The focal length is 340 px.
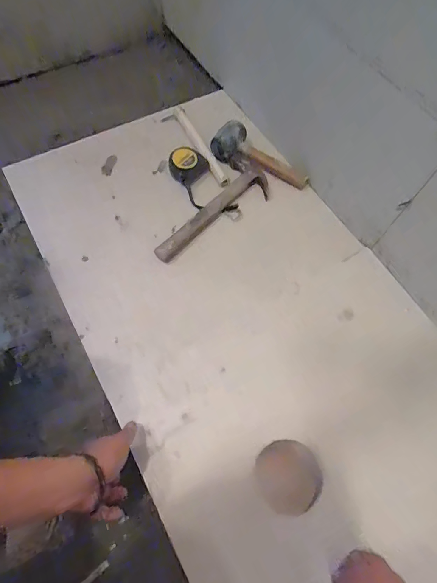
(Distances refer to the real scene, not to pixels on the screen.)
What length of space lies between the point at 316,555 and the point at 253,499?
0.12m

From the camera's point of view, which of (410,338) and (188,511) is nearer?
(188,511)

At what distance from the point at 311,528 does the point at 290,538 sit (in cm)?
3.7

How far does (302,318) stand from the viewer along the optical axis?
640 mm

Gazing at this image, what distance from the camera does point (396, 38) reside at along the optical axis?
0.64m

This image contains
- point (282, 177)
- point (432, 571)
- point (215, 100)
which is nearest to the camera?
point (432, 571)

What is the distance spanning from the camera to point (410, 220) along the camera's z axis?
645 millimetres

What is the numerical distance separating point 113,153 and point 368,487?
0.84 meters

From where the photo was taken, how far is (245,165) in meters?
0.78

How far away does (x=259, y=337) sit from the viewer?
62.0 centimetres

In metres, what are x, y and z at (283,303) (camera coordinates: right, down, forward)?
(0.124, 0.023, 0.653)

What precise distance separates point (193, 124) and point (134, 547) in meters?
0.91

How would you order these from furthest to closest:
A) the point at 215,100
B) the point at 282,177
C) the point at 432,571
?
the point at 215,100
the point at 282,177
the point at 432,571

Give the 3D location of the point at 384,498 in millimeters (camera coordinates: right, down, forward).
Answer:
(266, 333, 546)

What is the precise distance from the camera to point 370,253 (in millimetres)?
692

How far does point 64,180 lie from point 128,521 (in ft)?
2.17

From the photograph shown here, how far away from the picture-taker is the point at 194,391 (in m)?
0.57

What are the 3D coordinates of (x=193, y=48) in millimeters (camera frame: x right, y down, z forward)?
(-63, -613, 858)

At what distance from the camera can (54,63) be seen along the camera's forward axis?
840 millimetres

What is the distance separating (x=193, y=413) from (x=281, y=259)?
1.136 ft

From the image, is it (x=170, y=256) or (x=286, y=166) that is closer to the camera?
(x=170, y=256)

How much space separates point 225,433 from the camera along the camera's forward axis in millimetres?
559
